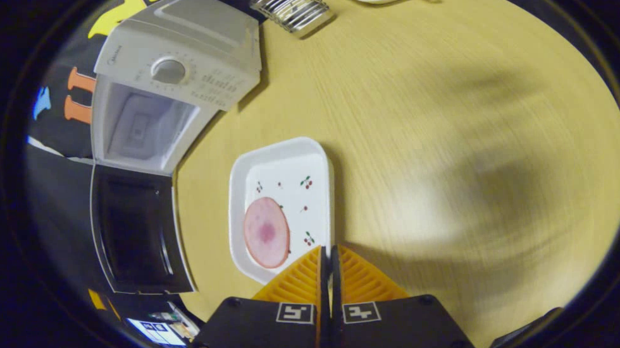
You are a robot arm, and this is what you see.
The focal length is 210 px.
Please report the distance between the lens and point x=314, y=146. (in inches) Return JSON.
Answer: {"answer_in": 6.2}
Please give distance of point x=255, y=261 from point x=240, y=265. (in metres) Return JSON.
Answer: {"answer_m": 0.019}
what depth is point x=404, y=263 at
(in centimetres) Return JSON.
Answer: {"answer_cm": 12.0}
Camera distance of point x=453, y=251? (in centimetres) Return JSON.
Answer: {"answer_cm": 10.1}
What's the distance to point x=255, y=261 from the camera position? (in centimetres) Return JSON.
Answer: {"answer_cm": 20.0}
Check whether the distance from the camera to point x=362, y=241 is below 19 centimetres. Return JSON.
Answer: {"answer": true}
